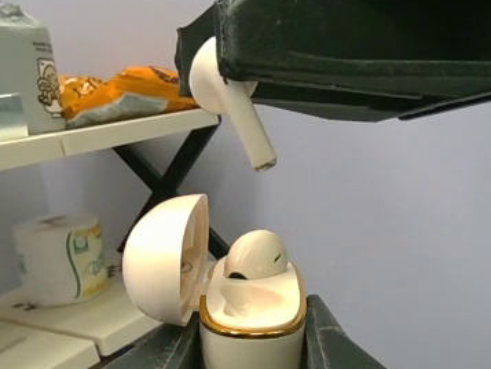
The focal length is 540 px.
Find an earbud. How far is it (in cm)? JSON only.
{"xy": [217, 94], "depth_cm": 11.9}
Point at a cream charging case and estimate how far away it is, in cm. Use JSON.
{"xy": [252, 321], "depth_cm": 10.8}
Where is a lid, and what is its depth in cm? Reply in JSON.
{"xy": [167, 245], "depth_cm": 10.7}
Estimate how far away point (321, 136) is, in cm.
71.7
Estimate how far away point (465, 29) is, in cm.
14.4
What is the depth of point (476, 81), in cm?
13.7
